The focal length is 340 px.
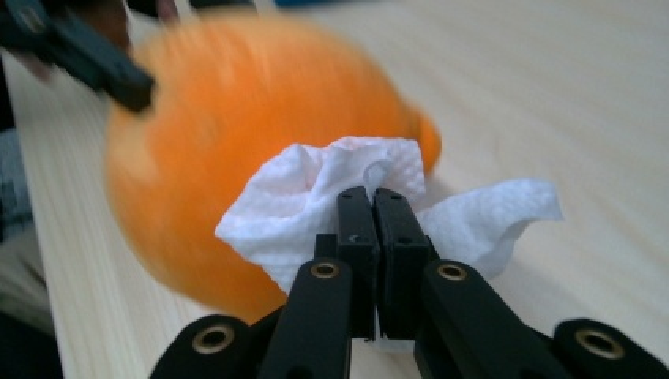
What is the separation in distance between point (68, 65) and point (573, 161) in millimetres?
241

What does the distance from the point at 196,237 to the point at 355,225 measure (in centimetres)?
6.7

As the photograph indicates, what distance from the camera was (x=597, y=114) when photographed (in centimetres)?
20.3

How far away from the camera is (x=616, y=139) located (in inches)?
7.53

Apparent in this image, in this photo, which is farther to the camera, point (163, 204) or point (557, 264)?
point (557, 264)

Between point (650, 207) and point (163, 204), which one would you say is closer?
point (163, 204)

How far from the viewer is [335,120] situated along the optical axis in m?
0.13

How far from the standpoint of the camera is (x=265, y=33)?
13.1 cm

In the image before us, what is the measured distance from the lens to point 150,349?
159 mm

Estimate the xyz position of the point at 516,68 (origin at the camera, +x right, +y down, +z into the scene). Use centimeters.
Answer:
(12.6, -8.3, 23.5)

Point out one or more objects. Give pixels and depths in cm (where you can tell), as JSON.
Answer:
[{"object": "blurred orange ball", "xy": [198, 142], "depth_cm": 12.0}, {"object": "tissue", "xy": [306, 209]}]

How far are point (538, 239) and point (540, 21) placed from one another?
0.622ft

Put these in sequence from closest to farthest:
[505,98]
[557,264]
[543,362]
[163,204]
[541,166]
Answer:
1. [543,362]
2. [163,204]
3. [557,264]
4. [541,166]
5. [505,98]

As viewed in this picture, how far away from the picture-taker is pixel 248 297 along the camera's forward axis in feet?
0.36

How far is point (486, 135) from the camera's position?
0.20m

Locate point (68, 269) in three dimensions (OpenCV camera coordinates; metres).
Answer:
(-0.147, 0.044, 0.189)

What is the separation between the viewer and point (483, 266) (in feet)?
0.30

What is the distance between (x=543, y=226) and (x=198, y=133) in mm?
163
